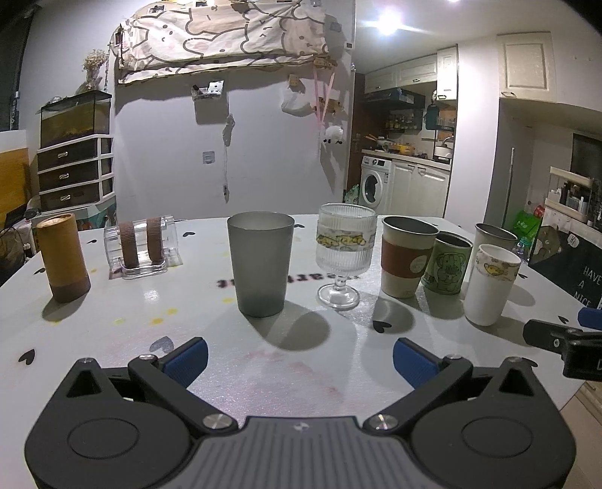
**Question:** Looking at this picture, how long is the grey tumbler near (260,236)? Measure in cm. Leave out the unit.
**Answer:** 12.7

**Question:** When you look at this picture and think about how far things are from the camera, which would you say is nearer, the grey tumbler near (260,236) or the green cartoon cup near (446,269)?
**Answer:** grey tumbler

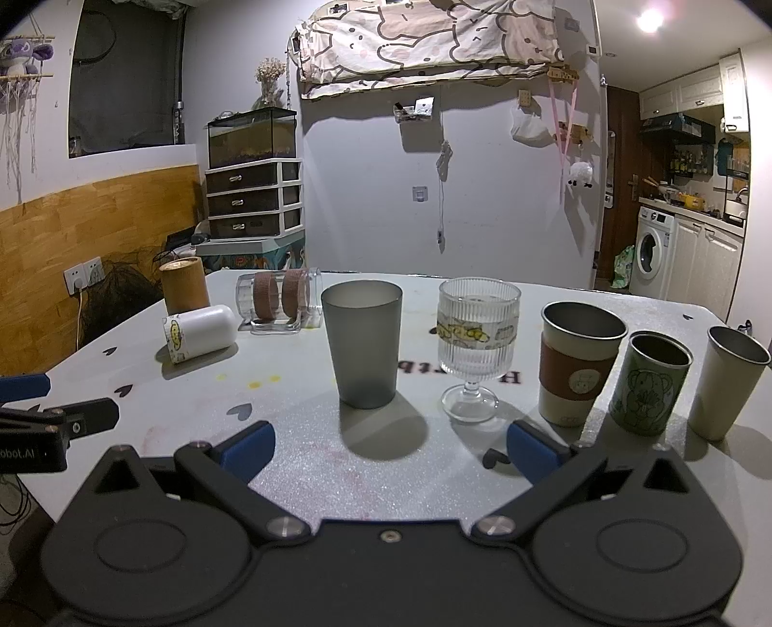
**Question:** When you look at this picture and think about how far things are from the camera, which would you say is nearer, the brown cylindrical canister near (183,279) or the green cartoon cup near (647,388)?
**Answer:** green cartoon cup

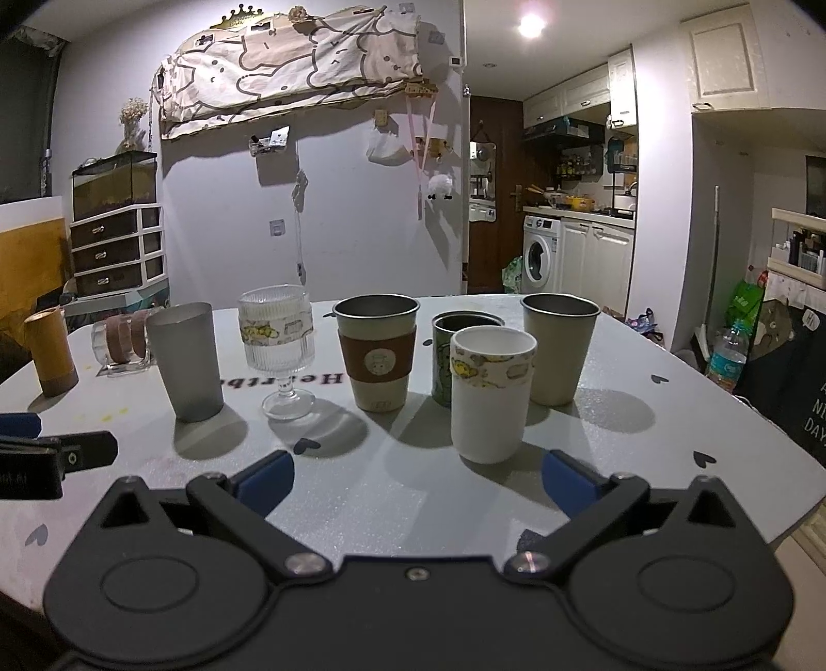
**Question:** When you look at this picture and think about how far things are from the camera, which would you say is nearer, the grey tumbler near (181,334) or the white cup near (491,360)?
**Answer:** white cup

